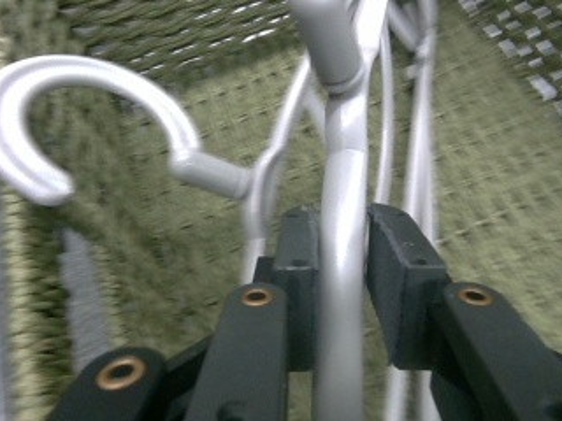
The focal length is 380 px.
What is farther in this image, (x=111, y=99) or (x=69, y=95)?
(x=111, y=99)

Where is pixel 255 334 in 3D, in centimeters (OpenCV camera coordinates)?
(-0.4, 2.0, 6.1)

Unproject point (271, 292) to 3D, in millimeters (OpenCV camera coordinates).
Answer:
(-2, 16, 73)

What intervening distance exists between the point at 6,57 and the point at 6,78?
0.089 feet

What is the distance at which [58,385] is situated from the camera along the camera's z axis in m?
0.091

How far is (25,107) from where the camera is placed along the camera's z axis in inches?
4.55

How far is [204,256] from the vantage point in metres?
0.210

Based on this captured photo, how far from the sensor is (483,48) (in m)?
0.241

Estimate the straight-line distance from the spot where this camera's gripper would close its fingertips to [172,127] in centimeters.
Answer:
7.2

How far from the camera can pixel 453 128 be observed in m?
0.221

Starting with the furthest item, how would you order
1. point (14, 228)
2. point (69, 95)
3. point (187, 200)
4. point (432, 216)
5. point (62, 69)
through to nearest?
point (187, 200)
point (432, 216)
point (69, 95)
point (62, 69)
point (14, 228)

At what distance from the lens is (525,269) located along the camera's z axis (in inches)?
7.20

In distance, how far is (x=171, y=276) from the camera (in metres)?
0.208

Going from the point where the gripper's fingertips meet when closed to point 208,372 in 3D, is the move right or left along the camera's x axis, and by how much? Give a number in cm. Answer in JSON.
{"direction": "left", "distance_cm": 2.9}

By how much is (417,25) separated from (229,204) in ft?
0.544

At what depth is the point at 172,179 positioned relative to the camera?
0.765ft

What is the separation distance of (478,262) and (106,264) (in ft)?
0.561

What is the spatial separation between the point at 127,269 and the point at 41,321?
65mm

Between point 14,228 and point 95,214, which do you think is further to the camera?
point 95,214

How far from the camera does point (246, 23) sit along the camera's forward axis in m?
0.258

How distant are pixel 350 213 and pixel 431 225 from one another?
121 millimetres

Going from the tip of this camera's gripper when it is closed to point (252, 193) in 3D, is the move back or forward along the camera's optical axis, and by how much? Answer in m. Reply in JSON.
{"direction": "forward", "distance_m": 0.020}

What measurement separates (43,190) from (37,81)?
39mm

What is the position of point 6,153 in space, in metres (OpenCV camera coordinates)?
(-0.070, -0.015, 0.103)

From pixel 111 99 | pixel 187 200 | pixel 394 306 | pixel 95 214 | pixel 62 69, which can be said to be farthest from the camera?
pixel 111 99

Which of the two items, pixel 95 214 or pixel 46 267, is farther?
pixel 95 214

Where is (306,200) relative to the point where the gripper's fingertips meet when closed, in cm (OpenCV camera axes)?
(-0.4, -1.3, 10.3)
